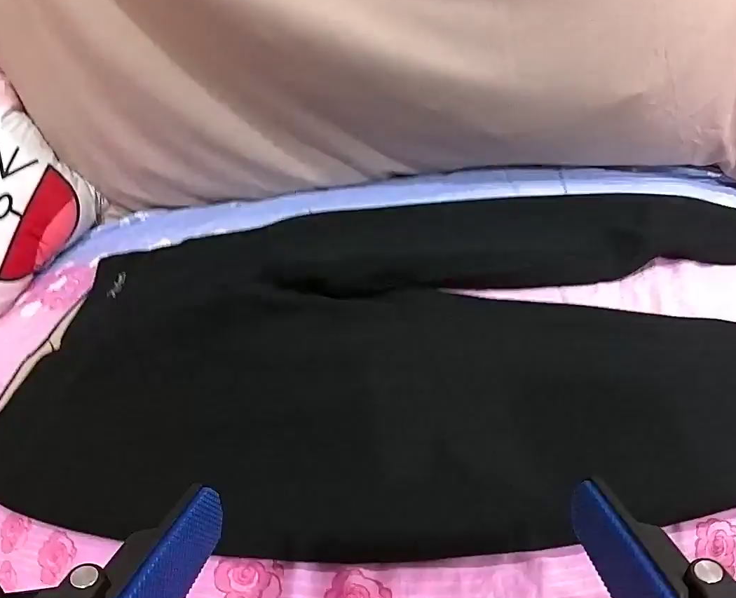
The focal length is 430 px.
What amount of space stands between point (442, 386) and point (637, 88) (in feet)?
1.356

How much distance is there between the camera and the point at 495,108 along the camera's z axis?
43.1 centimetres

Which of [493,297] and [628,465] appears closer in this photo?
[628,465]

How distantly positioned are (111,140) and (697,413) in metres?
0.718

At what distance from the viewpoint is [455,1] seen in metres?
0.348

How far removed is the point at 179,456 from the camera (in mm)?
235

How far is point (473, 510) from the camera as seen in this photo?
0.615 feet

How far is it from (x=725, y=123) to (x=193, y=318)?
66.5 cm

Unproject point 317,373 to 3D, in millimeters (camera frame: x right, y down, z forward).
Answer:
(-33, 48, 277)

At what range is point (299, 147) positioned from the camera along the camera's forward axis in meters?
0.525

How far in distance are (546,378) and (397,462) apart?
4.21 inches

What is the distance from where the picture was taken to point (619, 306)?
311 millimetres

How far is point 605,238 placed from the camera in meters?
0.373

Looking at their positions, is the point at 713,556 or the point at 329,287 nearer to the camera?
the point at 713,556

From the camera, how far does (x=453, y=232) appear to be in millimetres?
397

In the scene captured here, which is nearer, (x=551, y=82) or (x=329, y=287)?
(x=329, y=287)

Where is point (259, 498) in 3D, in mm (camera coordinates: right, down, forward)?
(-60, 104, 208)

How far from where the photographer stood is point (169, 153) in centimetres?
53.1

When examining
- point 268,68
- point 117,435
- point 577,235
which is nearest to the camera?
point 117,435

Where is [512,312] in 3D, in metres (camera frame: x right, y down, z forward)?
(0.104, 0.008, 0.302)

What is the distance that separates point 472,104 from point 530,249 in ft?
0.622

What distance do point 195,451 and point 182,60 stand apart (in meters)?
0.447

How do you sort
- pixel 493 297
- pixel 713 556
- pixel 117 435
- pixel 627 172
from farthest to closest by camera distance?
pixel 627 172 > pixel 493 297 > pixel 117 435 > pixel 713 556
